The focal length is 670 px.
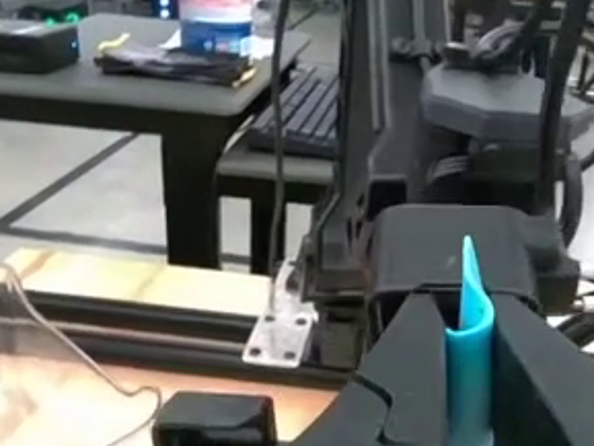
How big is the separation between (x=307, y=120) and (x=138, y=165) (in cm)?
241.4

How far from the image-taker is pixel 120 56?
95.1 centimetres

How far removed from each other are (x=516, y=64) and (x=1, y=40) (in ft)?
2.75

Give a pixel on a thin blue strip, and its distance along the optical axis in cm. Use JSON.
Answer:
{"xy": [463, 350], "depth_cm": 8.3}

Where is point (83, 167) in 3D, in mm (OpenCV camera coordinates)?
(-945, -253, 3177)

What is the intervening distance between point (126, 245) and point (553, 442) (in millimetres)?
2543

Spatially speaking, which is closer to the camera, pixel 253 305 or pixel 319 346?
pixel 319 346

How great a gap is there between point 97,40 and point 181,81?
0.24 meters

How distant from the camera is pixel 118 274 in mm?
722

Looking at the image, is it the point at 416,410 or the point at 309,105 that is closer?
the point at 416,410

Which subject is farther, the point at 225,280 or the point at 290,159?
the point at 290,159

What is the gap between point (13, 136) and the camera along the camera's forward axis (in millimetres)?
3479

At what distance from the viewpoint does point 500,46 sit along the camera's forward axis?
0.26 m

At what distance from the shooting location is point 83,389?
57.4 centimetres

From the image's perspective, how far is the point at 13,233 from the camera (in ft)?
8.53

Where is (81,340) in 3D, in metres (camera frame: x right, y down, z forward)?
(-0.186, 0.103, 0.625)

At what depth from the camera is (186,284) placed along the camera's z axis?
70.7cm

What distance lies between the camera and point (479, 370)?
0.09 m
